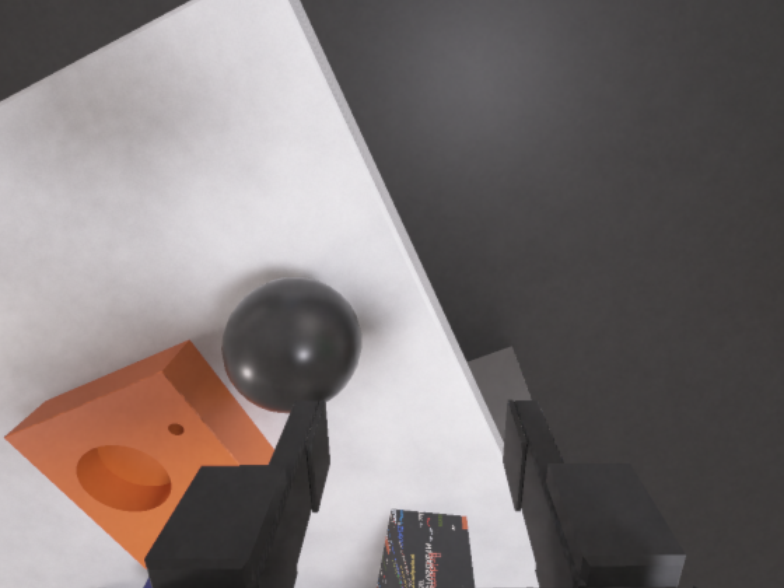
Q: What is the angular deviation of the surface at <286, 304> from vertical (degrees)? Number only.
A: 26
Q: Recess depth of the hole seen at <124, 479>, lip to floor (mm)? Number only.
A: 16
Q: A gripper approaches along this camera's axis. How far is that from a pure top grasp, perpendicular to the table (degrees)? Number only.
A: 27
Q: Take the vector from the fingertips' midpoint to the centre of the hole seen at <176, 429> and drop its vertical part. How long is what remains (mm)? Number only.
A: 129
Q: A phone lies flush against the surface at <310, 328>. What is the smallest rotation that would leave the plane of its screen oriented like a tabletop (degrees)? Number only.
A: 51
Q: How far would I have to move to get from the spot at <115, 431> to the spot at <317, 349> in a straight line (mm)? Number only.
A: 124
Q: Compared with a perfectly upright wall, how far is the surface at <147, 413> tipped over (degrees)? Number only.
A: 90
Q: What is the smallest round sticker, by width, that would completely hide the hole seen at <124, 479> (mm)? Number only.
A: 46
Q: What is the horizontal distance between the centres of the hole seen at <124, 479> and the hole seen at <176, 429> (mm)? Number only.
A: 46
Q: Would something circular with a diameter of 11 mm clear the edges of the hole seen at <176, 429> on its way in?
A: No
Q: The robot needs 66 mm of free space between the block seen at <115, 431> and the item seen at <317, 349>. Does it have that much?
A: No
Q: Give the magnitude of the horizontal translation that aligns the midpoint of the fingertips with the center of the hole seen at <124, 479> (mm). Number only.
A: 174
